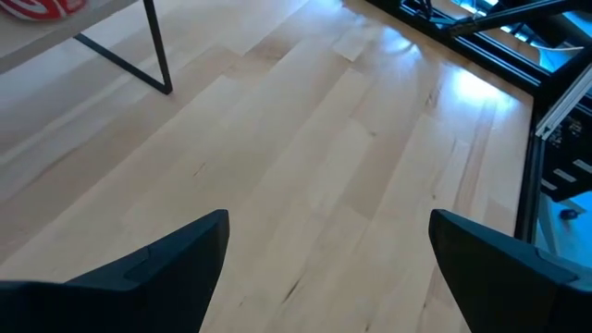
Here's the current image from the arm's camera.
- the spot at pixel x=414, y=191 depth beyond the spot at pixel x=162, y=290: 343 mm
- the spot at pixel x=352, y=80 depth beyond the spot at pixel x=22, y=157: 171 mm
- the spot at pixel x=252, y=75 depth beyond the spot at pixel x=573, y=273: 383 mm
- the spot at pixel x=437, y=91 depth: 524 mm
